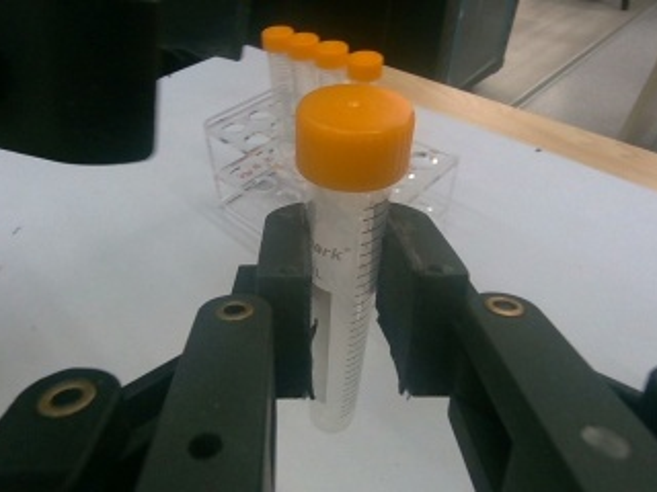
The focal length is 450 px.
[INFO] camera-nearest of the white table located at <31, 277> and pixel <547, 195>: The white table located at <31, 277>.
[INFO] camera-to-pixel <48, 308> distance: 11.0 inches.
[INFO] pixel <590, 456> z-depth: 1.7 inches.
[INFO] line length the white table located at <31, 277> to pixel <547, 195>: 15.3 inches.
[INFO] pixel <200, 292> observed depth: 11.4 inches.
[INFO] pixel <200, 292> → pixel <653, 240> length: 12.6 inches.
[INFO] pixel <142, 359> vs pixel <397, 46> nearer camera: Pixel <142, 359>.
